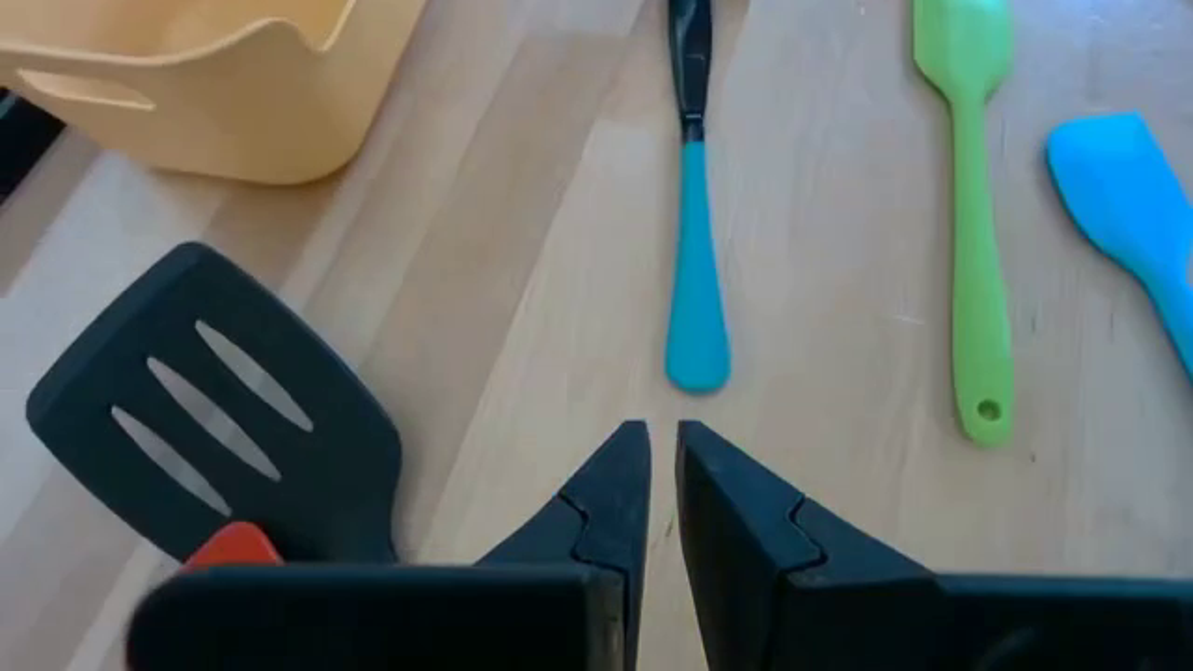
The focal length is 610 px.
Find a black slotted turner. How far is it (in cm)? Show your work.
Location: (321, 511)
Edge pixels: (151, 540), (330, 348)
Span in the image = sqrt((330 - 151)^2 + (540 - 348)^2) = 262 px
True span: about 8.1 cm
Distance = focal length * true span / span in the image = 610 * 8.1 / 262 = 18.9 cm
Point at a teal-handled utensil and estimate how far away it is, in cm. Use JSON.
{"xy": [698, 332], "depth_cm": 21.0}
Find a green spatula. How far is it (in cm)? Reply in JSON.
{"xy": [962, 27], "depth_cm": 25.1}
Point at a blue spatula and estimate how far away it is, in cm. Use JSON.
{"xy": [1111, 174], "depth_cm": 21.9}
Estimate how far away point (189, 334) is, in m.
0.186
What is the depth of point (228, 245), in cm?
24.4
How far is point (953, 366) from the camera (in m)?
0.199
